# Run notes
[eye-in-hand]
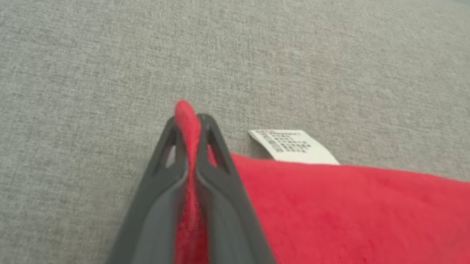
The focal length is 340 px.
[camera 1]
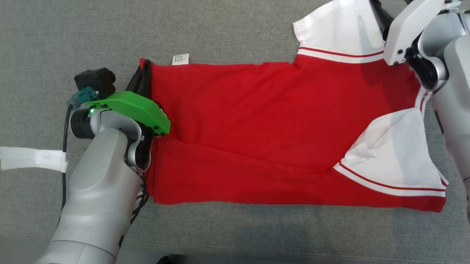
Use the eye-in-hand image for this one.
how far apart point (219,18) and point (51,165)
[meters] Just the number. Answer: 0.111
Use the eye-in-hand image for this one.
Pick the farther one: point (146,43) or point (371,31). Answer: point (371,31)
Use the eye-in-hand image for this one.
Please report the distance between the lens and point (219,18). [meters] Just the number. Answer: 0.173
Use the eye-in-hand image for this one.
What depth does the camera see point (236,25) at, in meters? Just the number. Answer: 0.174
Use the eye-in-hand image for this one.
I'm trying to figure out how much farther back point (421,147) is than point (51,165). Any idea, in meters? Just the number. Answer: 0.066
